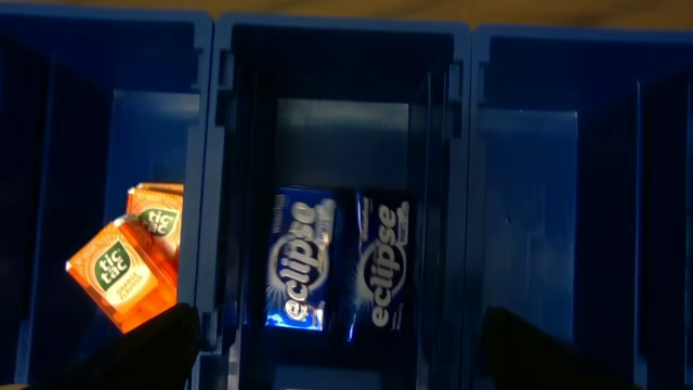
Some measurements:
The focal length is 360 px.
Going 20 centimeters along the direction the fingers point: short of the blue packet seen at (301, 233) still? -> no
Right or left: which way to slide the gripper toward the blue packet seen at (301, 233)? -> left
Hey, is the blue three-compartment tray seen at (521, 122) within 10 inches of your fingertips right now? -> yes
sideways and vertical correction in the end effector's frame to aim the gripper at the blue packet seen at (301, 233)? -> left 2.5 centimeters and down 3.1 centimeters
